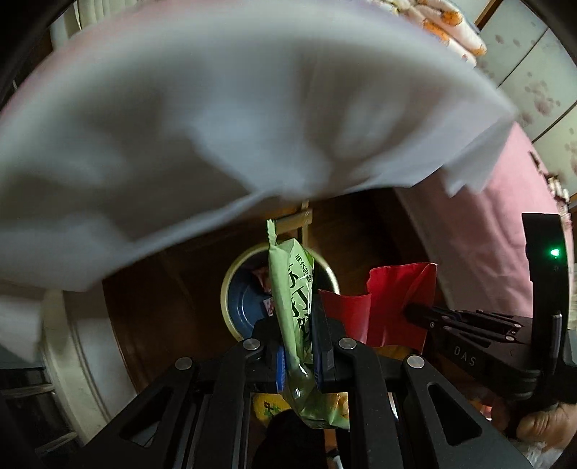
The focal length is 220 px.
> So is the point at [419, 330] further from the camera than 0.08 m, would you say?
Yep.
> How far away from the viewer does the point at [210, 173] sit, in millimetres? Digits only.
102
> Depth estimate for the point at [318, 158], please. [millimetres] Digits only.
131
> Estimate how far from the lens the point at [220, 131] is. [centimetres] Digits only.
8.0
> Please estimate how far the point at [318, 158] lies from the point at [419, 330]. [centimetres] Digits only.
17.6
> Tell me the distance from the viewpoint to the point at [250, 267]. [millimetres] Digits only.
563
